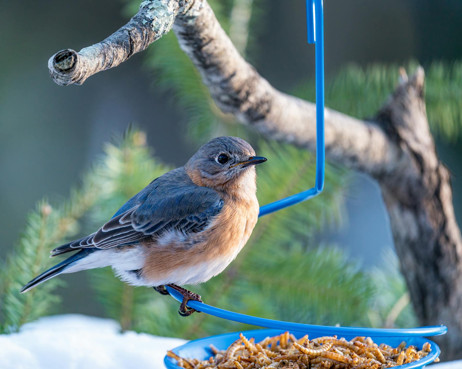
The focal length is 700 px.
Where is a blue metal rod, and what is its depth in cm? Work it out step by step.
Pixel: (309, 327)
Edge pixels: (173, 297), (445, 332)
Size in pixels = sqrt((445 - 173)**2 + (332 - 297)**2) = 274 px
Real size ~ 15.0 cm
Distance from the camera = focal length * real size / size in pixels = 700 * 15.0 / 274 = 38.3 cm
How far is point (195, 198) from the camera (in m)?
0.493
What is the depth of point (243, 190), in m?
0.503
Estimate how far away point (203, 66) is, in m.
0.469
